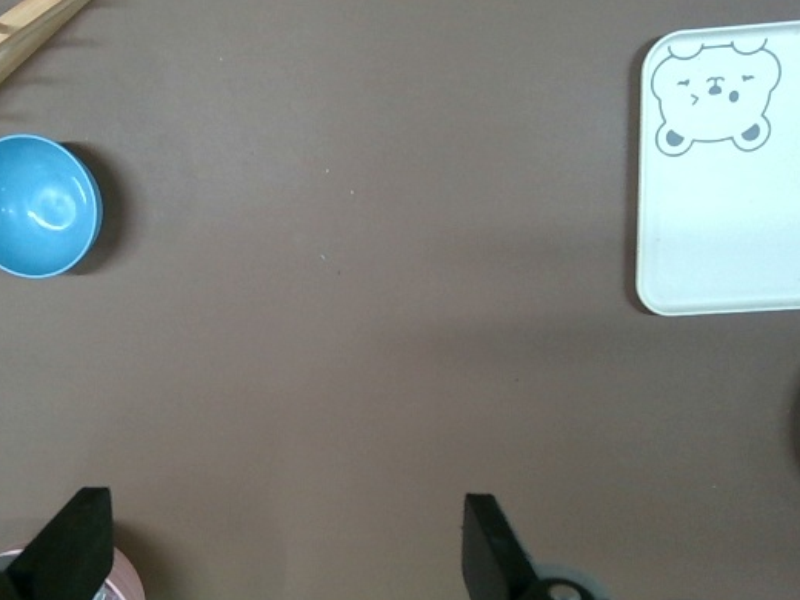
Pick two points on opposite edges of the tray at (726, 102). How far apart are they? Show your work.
True span ≈ 26.7 cm
Opposite edges: (725, 28), (725, 311)
Span in the image = 311 − 28 = 283 px
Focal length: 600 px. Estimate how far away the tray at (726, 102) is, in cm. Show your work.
Depth = focal length × true span / span in the image = 600 × 26.7 / 283 = 56.6 cm
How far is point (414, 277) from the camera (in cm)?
60.6
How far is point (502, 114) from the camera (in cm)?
57.2
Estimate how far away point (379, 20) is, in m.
0.563
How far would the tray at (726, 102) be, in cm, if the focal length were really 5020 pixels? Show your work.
Depth = focal length × true span / span in the image = 5020 × 26.7 / 283 = 473.6 cm
